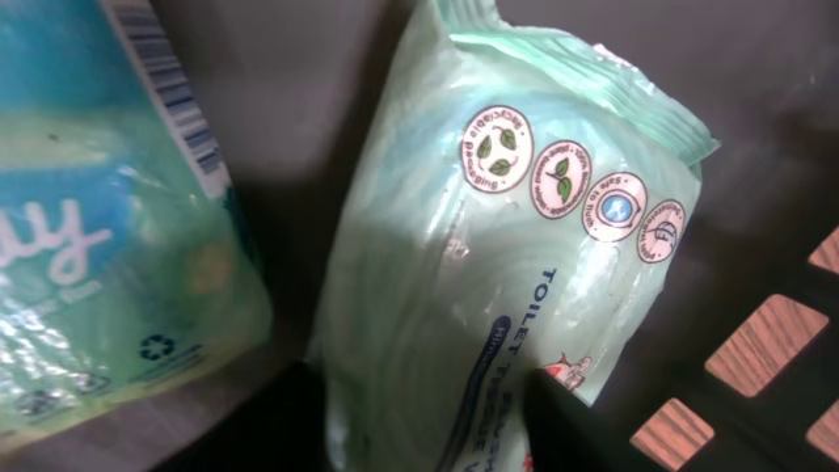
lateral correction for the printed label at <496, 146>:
right
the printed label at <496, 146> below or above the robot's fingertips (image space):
above
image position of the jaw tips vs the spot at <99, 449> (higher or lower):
higher
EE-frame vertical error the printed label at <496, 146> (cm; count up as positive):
5.4
